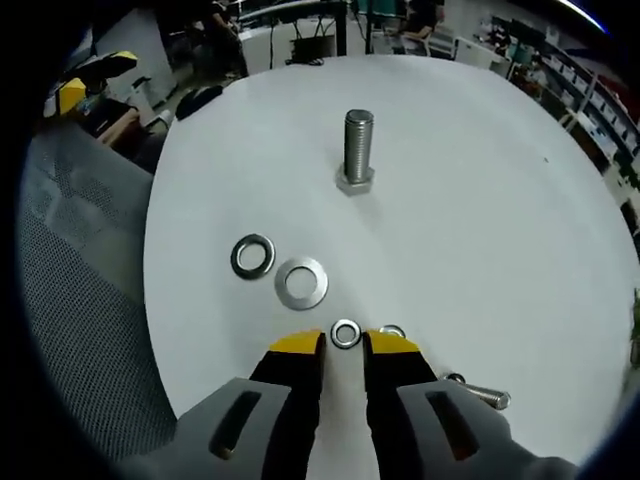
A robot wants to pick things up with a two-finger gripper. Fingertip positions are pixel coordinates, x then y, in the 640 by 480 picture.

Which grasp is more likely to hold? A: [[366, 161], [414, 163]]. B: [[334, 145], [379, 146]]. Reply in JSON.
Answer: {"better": "B", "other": "finger_hits_object"}

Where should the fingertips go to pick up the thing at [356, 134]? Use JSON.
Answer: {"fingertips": [[332, 156], [380, 143]]}

